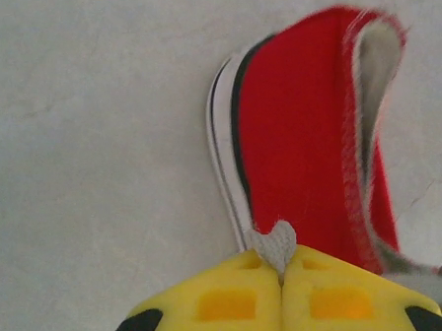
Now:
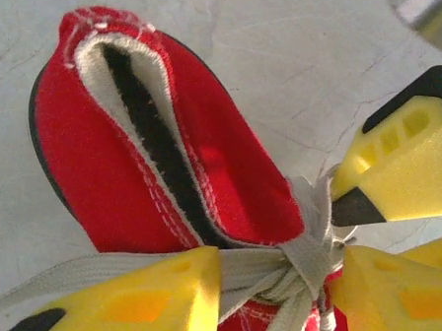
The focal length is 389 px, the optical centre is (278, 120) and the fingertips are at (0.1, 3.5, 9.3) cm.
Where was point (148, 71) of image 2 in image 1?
[376, 67]
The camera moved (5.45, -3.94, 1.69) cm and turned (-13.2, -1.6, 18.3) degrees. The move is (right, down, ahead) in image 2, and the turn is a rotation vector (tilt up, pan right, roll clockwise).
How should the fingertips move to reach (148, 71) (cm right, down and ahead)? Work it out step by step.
Same point in image 1: (376, 67)
Lens distortion: small
With the camera's turn undone = (376, 67) rotated by (13.2, 1.6, -18.3) degrees = (357, -61)
Parallax in x = 357 - 148 = 209 px
Pixels from centre = 357 - 278 = 79 px
Depth = (focal length * move right - pixels from centre * move ahead) / parallax = (389 * 5.45 - 79 * 1.69) / 209 = (2120.05 - 133.51) / 209 = 1986.54 / 209 = 9.5 cm
Right of the camera = (x - centre x) * depth / focal length = (148 - 278) * 9.5 / 389 = -3.2 cm
Down from the camera = (y - centre y) * depth / focal length = (71 - 120) * 9.5 / 389 = -1.2 cm
From the fingertips = (right, down, depth) - fingertips = (-3.2, -1.2, 9.5) - (0.1, 3.5, 9.3) = (-3.3, -4.7, 0.2) cm
Between the fingers? no
